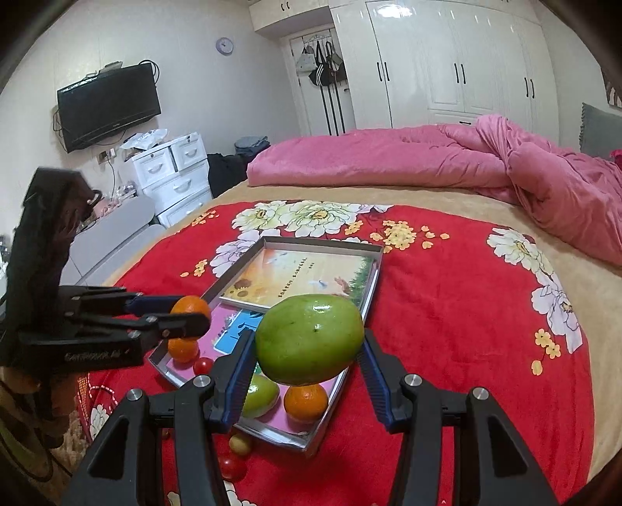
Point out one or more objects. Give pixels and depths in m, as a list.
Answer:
- large green fruit [309, 339]: 0.091 m

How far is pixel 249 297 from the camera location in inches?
13.10

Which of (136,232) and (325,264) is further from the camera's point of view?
(136,232)

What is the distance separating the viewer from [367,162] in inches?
25.53

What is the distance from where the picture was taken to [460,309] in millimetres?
249

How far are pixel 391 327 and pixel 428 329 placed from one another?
1.74 inches

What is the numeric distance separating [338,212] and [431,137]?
0.752m

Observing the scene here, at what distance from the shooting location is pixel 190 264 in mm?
448

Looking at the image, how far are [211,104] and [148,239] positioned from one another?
1.510 meters

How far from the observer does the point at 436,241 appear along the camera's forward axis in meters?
0.358

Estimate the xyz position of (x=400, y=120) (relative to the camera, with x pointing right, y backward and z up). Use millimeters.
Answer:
(957, -1994, 1577)

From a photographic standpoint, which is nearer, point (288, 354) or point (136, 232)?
point (288, 354)

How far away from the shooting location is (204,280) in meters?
0.395

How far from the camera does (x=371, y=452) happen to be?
156 millimetres

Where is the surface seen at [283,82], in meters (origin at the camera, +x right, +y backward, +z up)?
(-0.339, -2.502, 2.600)

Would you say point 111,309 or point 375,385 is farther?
point 111,309

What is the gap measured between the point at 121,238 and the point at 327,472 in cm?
138.8

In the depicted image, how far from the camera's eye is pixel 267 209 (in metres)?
0.578
